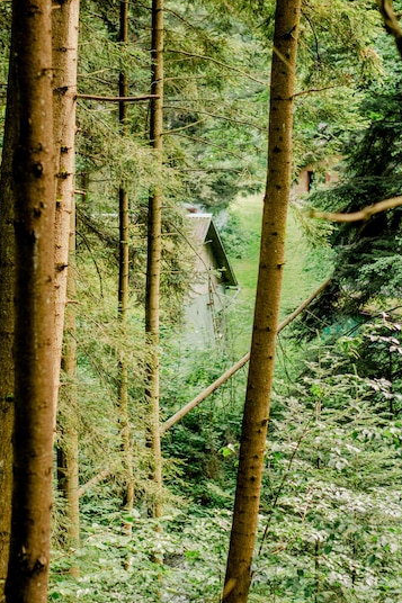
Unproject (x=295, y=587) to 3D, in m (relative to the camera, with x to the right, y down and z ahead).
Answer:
(0.69, 2.09, 8.53)

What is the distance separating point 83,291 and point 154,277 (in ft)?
8.20

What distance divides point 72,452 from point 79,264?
5015 mm

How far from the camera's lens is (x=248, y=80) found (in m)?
18.5

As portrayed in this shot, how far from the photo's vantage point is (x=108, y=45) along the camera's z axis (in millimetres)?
13071

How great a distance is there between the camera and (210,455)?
27.1m

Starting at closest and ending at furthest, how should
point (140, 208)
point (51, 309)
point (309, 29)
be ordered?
point (51, 309), point (309, 29), point (140, 208)

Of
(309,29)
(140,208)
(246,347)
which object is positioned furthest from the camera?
(246,347)

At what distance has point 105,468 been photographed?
513 inches

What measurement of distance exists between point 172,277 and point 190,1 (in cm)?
496

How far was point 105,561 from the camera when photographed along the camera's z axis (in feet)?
29.5

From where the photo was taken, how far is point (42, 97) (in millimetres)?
4721

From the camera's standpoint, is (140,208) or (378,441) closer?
(378,441)

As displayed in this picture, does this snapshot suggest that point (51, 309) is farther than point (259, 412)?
No

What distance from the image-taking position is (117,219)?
2050cm

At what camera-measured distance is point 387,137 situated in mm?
22532

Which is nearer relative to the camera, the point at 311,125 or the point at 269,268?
the point at 269,268

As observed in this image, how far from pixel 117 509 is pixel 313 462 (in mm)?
6319

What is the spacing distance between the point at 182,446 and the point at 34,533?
23.2m

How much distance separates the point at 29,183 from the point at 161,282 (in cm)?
1457

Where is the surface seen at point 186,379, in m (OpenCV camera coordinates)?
(-0.38, 2.03, 30.32)

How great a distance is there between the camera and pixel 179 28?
21367 millimetres

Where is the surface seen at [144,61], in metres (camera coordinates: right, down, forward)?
(-0.70, -3.00, 14.49)
